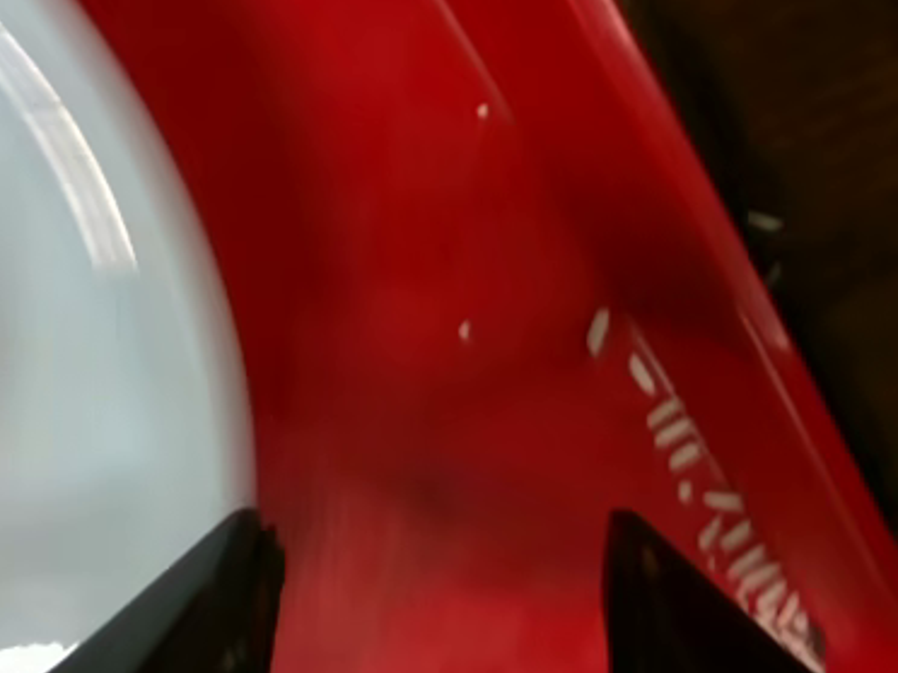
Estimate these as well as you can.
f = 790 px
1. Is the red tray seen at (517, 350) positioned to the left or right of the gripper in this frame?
Right
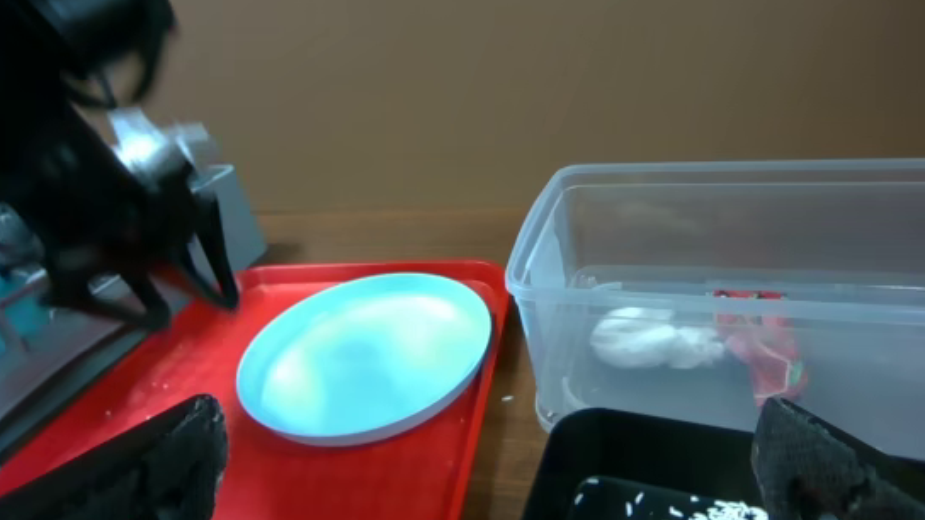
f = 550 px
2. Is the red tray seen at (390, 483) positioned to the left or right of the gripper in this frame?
Left
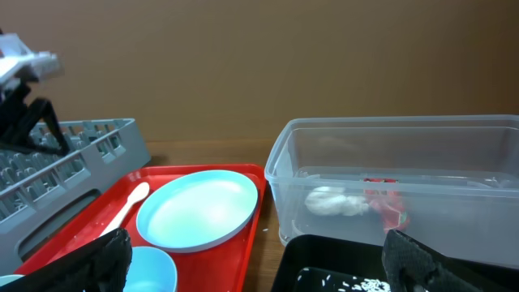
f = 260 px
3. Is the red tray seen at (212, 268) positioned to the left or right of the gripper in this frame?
Left
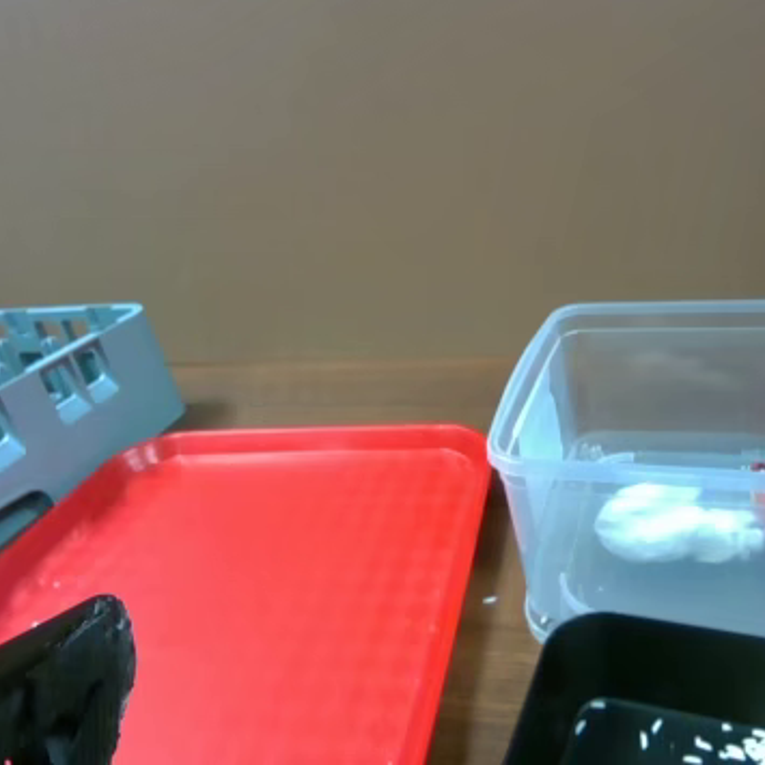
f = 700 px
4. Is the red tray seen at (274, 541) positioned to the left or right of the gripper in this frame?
Left
